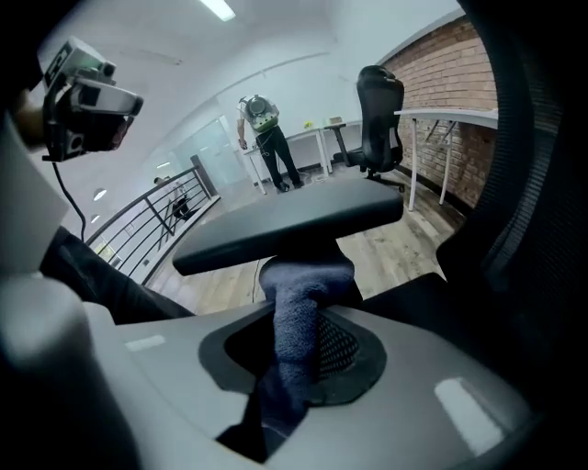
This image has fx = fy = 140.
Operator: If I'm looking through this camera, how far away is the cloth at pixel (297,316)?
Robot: 0.08 m
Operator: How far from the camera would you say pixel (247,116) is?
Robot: 1.31 m
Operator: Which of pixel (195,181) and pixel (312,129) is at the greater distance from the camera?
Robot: Pixel (195,181)
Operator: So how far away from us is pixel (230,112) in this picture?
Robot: 2.01 m
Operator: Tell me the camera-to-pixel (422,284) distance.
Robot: 0.19 m
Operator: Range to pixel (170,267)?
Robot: 1.48 m
